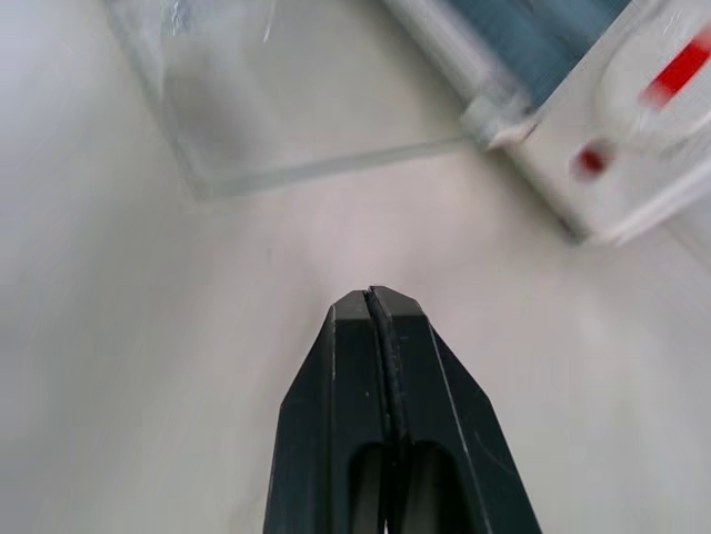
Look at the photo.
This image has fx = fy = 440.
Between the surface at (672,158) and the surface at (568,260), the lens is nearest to the surface at (672,158).
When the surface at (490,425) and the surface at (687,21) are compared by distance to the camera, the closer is the surface at (490,425).
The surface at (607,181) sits 19.6cm from the camera.
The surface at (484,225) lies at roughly 22.4cm from the camera.
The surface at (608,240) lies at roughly 20.5cm from the camera.
